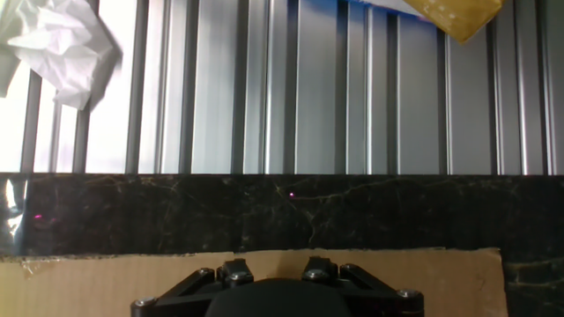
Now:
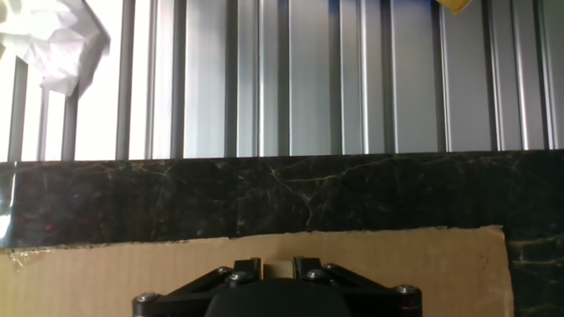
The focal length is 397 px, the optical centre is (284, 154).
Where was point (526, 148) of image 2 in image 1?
[525, 173]
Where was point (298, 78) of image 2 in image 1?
[305, 98]
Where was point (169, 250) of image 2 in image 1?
[176, 263]
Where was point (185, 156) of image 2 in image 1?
[193, 171]
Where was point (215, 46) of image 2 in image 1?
[225, 64]
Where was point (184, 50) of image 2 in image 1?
[195, 67]
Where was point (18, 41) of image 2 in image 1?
[33, 55]
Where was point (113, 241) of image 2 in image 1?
[121, 253]
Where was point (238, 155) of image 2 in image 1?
[244, 172]
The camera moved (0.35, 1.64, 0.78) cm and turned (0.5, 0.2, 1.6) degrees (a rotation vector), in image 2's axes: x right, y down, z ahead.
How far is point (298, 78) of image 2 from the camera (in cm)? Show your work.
Same point in image 1: (305, 98)
Lens distortion: small
Without the rotation = (305, 98) rotated by (-0.5, -0.2, -1.6) degrees = (302, 101)
Shift in y = 101 - 78 = 23 px
Pixels from centre = 101 - 154 = -53 px
Depth = (focal length * move down - pixels from centre * move ahead) / shift = (397 * 1.64 - (-53) * 0.78) / 23 = (651.08 - (-41.34)) / 23 = 692.42 / 23 = 30.1 cm
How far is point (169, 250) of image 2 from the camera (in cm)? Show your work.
Same point in image 1: (176, 263)
Lens distortion: small
Without the rotation = (176, 263) rotated by (-0.5, -0.2, -1.6) degrees = (177, 270)
Shift in y = 270 - 250 = 20 px
Pixels from centre = 270 - 154 = 116 px
Depth = (focal length * move down - pixels from centre * move ahead) / shift = (397 * 1.64 - 116 * 0.78) / 20 = (651.08 - 90.48) / 20 = 560.6 / 20 = 28.0 cm
